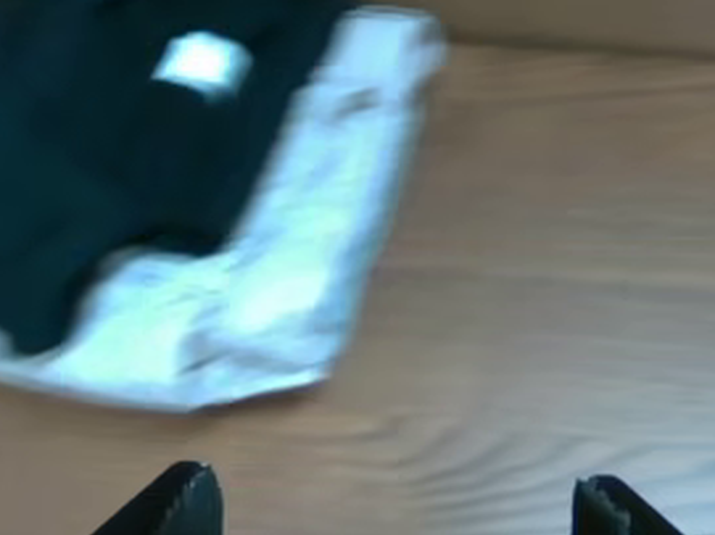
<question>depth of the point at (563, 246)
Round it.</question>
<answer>0.49 meters</answer>
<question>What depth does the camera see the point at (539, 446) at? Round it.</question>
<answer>0.45 meters</answer>
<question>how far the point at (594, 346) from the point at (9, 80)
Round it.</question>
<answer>0.33 meters</answer>
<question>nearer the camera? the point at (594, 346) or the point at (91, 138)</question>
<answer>the point at (91, 138)</answer>
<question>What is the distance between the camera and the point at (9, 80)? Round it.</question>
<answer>0.40 meters</answer>
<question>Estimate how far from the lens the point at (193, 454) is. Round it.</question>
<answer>0.47 meters</answer>
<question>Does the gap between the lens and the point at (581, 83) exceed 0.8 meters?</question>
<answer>no</answer>
